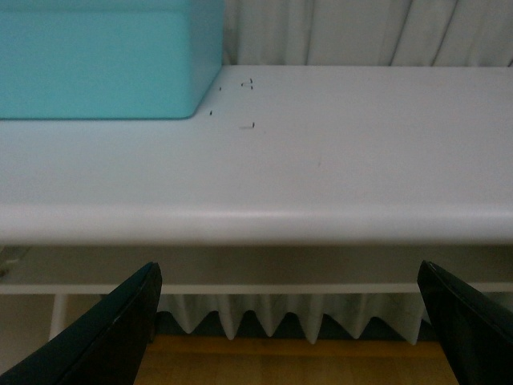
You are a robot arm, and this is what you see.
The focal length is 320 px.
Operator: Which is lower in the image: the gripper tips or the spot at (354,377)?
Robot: the spot at (354,377)
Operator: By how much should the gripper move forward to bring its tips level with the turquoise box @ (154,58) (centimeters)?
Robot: 26.1
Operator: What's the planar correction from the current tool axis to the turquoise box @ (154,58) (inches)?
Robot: left: 4.3; up: 1.2
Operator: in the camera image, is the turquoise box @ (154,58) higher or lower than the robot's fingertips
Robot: higher
